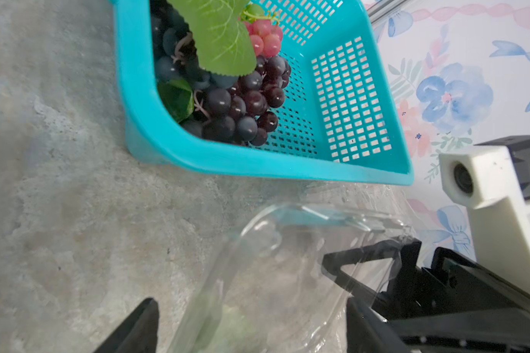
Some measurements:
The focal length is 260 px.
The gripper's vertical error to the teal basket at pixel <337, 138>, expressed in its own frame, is 0.054 m down.
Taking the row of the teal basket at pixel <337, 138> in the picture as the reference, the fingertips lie below it.
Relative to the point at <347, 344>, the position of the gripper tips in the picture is higher.
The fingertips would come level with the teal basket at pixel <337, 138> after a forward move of 0.288 m.
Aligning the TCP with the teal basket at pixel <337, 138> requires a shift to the right.
